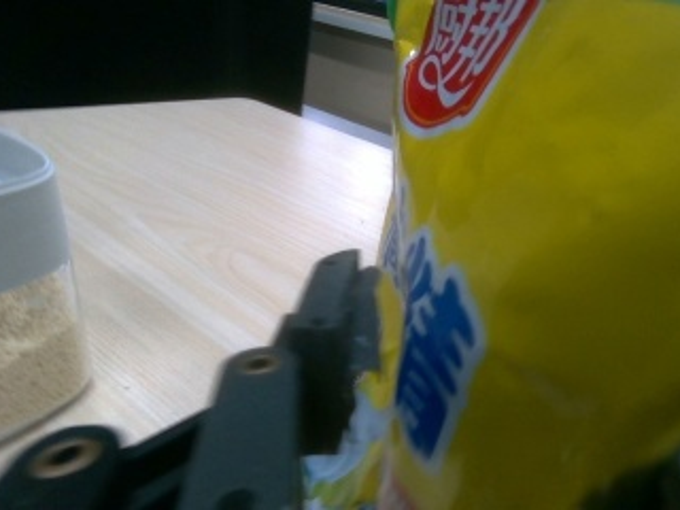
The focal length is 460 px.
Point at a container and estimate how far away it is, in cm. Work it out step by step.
Pixel: (13, 355)
Edge pixels: (14, 139), (14, 432)
Size in the image = 432 - 139 = 293 px
Actual size: about 11.2 cm
Distance = focal length * actual size / size in the image = 460 * 11.2 / 293 = 17.6 cm
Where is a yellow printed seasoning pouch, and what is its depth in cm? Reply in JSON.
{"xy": [610, 260], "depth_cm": 4.5}
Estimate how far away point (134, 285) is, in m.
0.278
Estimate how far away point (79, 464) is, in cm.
6.1
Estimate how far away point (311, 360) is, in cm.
8.4
